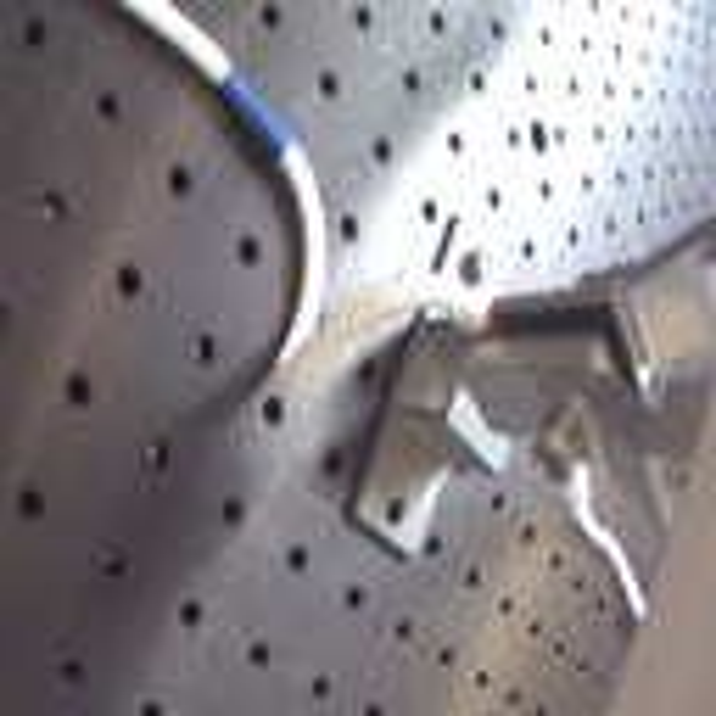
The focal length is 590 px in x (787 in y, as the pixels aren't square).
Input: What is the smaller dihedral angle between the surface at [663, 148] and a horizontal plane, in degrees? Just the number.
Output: 0
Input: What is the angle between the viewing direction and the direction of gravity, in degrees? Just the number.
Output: 35
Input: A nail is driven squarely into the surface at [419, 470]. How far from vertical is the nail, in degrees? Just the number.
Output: 1
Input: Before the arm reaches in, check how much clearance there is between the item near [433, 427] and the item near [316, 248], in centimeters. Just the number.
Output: 3.0
